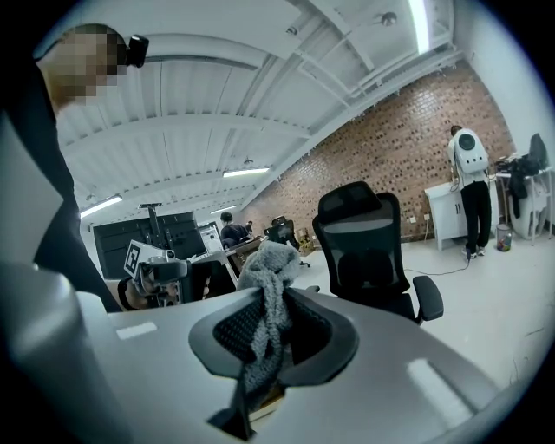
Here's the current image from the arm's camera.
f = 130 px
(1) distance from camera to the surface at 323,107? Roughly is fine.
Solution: 192cm
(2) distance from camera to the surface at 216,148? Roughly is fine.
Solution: 218cm
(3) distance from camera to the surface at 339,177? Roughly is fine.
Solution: 246cm
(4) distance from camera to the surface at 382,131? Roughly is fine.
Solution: 156cm
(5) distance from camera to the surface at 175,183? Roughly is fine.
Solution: 242cm
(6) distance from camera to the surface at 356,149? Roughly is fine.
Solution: 202cm
